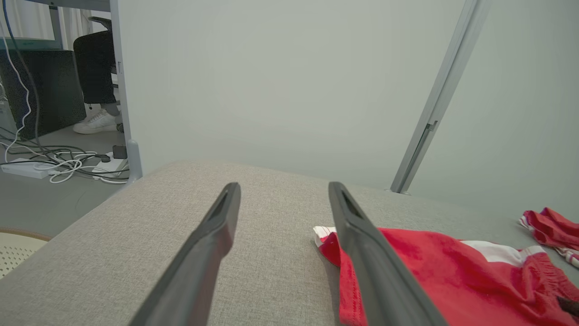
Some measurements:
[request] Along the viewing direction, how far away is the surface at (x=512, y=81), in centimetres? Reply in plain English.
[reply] The z-distance from the camera to the surface at (x=512, y=81) is 59.7 centimetres.
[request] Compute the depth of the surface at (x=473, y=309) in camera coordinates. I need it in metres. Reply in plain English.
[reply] From the lens, the surface at (x=473, y=309) is about 0.214 metres away.
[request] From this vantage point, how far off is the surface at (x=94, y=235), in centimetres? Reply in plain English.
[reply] Seen from the camera, the surface at (x=94, y=235) lies at a depth of 25.9 centimetres.
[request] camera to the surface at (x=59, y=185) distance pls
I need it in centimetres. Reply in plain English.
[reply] The surface at (x=59, y=185) lies at roughly 92.1 centimetres from the camera.
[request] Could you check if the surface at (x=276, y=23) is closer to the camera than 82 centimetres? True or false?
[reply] True
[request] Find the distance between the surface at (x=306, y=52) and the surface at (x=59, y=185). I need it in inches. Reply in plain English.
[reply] In the real scene, the surface at (x=306, y=52) and the surface at (x=59, y=185) are separated by 45.5 inches, point to point.
